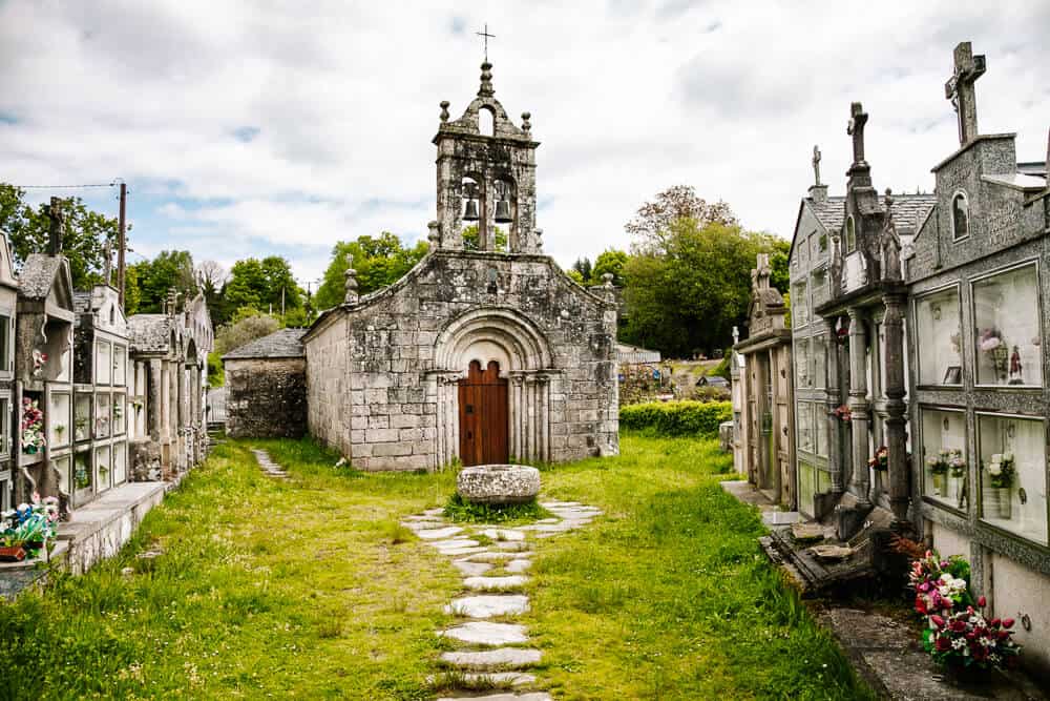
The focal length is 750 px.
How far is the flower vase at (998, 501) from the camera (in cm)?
438.3
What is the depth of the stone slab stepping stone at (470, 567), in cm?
746.5
